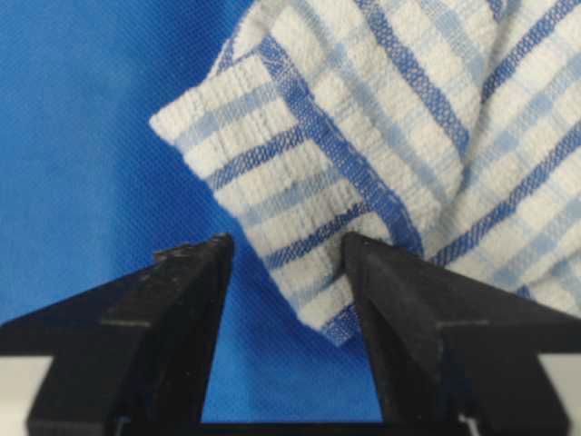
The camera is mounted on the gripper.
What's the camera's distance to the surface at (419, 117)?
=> 161 millimetres
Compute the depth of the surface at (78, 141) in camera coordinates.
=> 160 millimetres
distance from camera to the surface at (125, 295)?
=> 99 millimetres
